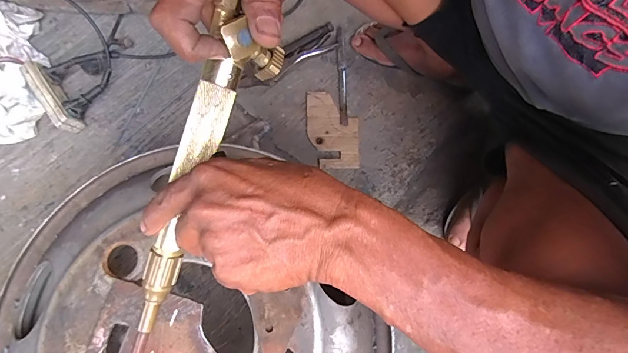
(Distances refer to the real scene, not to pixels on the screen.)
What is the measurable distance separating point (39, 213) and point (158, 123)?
0.791ft

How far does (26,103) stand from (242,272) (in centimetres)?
64.8

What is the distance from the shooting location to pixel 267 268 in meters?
0.204

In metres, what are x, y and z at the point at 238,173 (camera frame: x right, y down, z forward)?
(-0.044, -0.002, 0.214)

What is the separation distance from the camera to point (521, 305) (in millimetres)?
180

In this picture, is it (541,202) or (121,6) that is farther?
(121,6)

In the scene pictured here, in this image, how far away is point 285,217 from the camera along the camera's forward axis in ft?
0.666

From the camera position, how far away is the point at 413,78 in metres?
0.697

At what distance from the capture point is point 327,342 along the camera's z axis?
36.4 centimetres

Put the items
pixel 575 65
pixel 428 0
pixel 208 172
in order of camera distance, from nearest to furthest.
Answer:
pixel 208 172
pixel 575 65
pixel 428 0

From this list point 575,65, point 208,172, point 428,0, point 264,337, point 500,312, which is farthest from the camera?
point 428,0

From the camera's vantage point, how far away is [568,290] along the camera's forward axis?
191 mm

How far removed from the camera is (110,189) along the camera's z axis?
0.445m

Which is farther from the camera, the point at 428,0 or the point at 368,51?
the point at 368,51

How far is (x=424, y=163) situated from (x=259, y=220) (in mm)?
504

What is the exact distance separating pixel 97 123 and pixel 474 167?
26.38 inches

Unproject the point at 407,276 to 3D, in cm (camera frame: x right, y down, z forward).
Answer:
(5.0, 5.3, 19.3)

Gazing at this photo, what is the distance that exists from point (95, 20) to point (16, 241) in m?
0.428

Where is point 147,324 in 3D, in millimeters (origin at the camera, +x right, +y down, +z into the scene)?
(-129, 115, 281)

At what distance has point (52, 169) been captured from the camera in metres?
0.625

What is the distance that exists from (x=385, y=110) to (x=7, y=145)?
0.669 metres

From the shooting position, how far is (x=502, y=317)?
17.7 centimetres

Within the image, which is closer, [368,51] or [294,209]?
[294,209]
